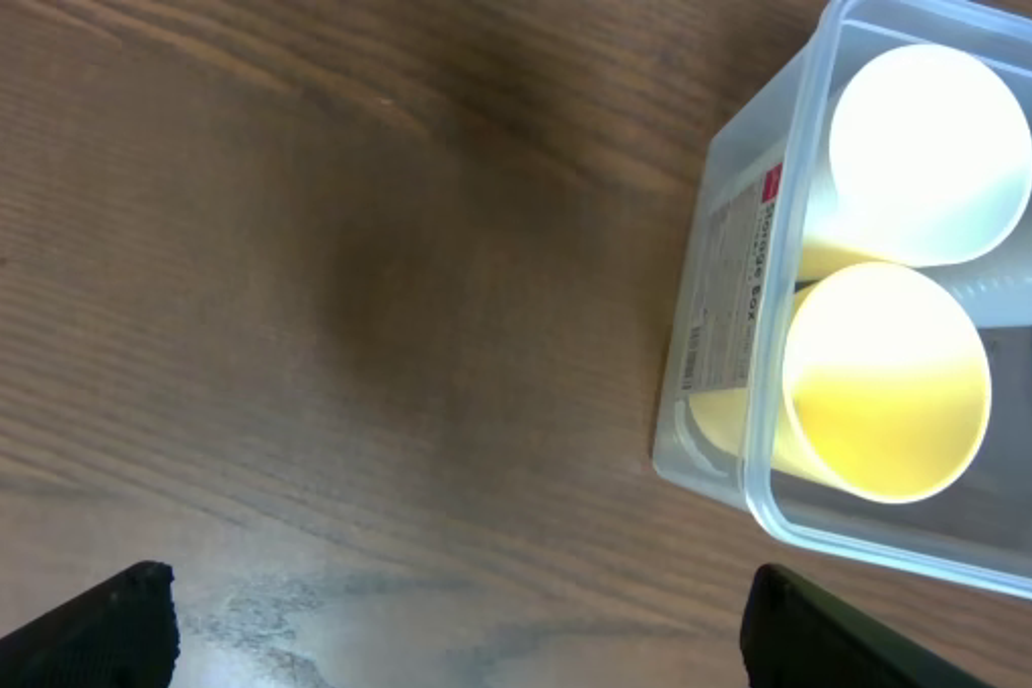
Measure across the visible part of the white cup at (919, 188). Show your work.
Actual size: about 7.5 cm
Endpoints: (909, 264), (940, 47)
Apparent size = sqrt((940 - 909)^2 + (264 - 47)^2) = 219 px
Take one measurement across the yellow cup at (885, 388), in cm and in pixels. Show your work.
Actual size: about 7.7 cm
Endpoints: (873, 499), (900, 267)
Apparent size = sqrt((900 - 873)^2 + (499 - 267)^2) = 234 px
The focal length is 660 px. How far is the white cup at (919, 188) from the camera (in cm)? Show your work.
Distance = focal length * actual size / apparent size = 660 * 7.5 / 219 = 22.6 cm
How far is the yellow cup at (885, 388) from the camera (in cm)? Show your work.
Distance = focal length * actual size / apparent size = 660 * 7.7 / 234 = 21.7 cm
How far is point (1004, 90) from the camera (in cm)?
22.3
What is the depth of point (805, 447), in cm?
20.3
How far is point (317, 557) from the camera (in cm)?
26.9
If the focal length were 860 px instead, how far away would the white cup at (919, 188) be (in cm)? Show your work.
Distance = focal length * actual size / apparent size = 860 * 7.5 / 219 = 29.5 cm
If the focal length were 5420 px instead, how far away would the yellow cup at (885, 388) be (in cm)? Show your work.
Distance = focal length * actual size / apparent size = 5420 * 7.7 / 234 = 178.4 cm
